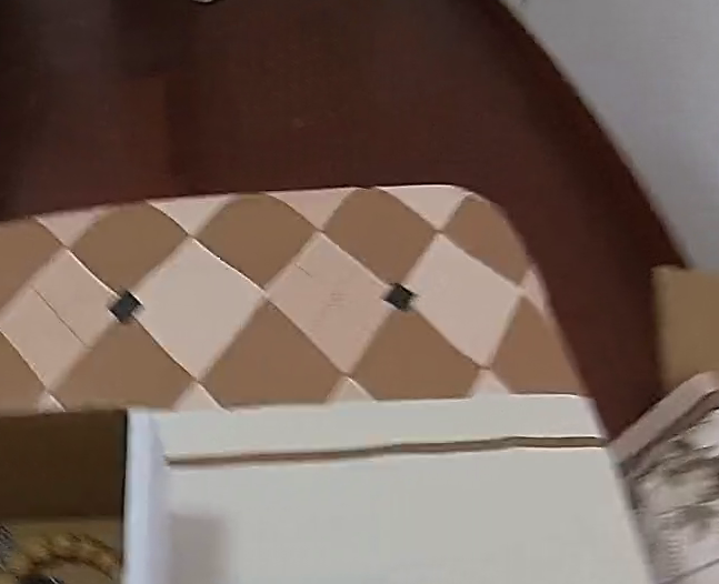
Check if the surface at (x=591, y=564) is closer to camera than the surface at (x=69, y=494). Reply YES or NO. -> NO
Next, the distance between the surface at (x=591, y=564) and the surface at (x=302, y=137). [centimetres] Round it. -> 98 centimeters or so.
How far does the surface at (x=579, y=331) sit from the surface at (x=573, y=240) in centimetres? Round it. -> approx 19 centimeters
